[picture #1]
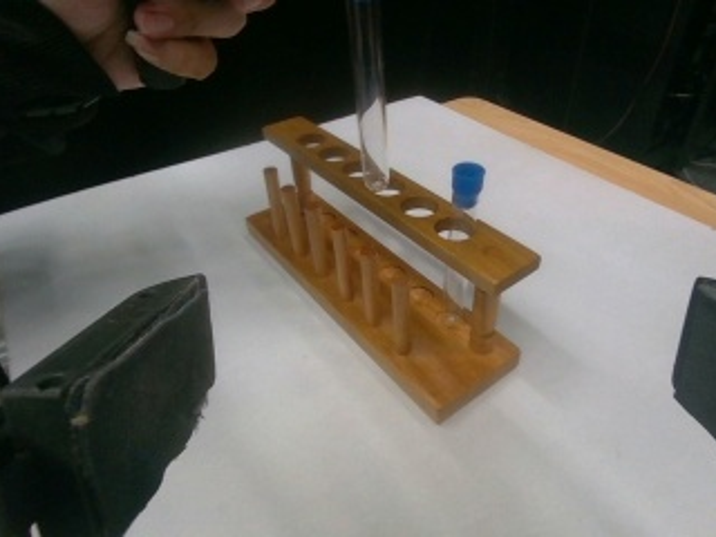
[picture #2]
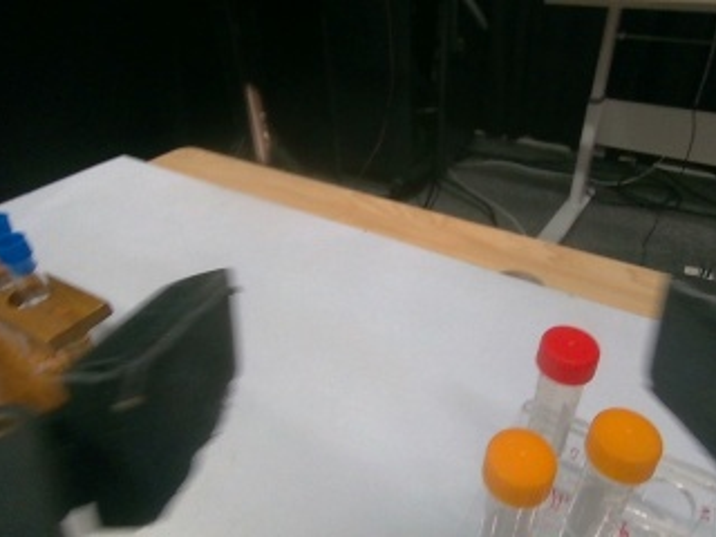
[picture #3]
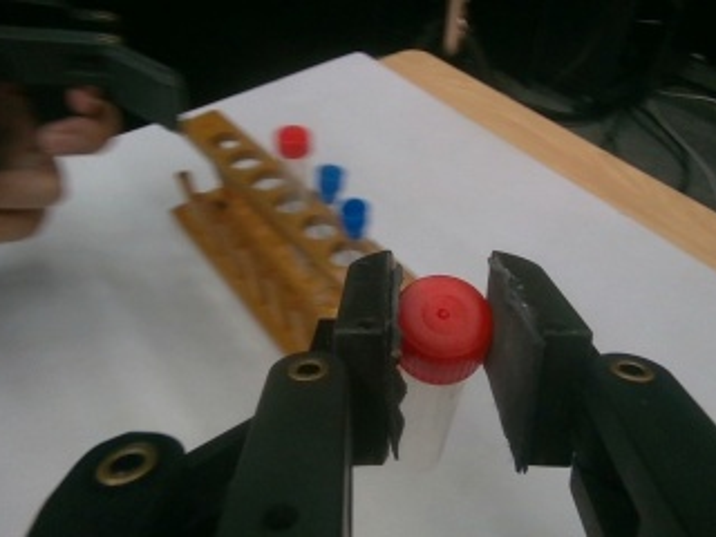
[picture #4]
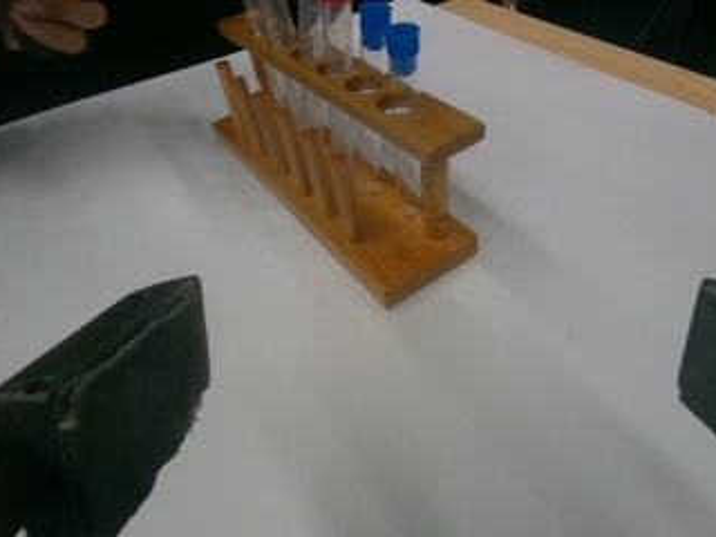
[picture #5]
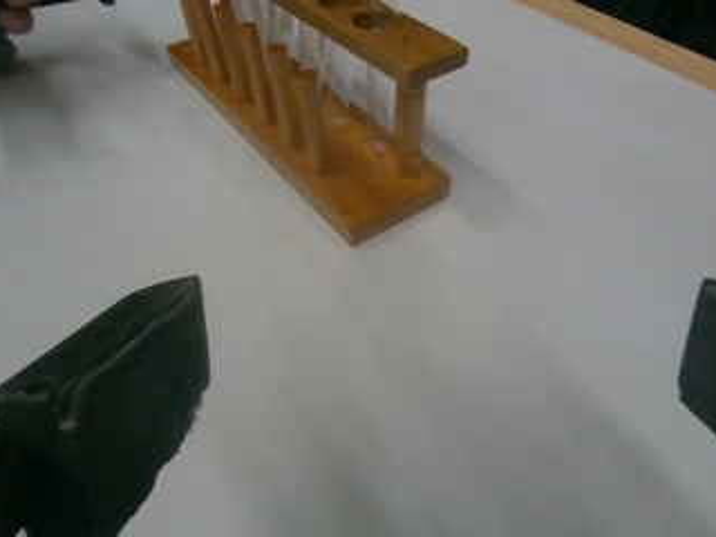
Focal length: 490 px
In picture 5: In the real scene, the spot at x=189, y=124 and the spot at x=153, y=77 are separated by 7.5cm, point to point.
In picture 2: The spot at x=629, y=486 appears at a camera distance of 14.2cm.
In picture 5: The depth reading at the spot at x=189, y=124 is 32.7cm.
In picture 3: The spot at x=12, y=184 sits 23.5cm from the camera.
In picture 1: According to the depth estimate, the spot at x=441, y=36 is 150.1cm from the camera.
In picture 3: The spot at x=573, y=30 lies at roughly 136.3cm from the camera.
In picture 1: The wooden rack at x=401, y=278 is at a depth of 25.9cm.
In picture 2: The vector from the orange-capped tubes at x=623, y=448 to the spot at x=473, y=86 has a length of 195.9cm.
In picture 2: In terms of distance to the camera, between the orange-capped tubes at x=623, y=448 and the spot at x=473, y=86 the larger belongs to the spot at x=473, y=86.
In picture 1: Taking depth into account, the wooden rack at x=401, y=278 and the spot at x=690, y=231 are 29.0cm apart.
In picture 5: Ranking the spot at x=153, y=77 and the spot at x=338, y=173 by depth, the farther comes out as the spot at x=153, y=77.
